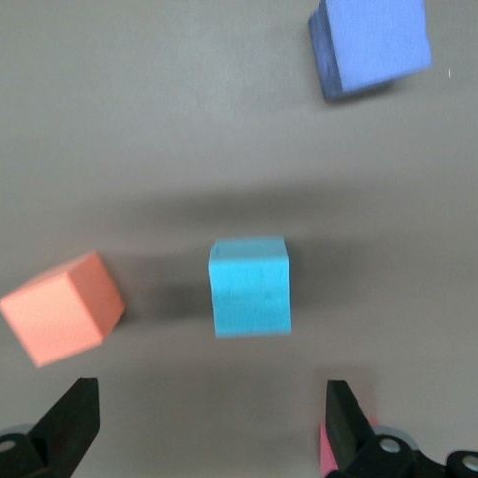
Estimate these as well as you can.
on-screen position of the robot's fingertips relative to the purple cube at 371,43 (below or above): Below
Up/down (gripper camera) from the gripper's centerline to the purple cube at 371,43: Up
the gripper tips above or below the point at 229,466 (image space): Above
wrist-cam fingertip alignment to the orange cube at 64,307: 4.8 inches to the left, then 0.1 inches up
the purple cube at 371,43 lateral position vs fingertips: 3.7 inches to the right
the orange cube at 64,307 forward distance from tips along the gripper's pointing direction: 5.0 inches
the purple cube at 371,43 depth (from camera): 9.5 inches
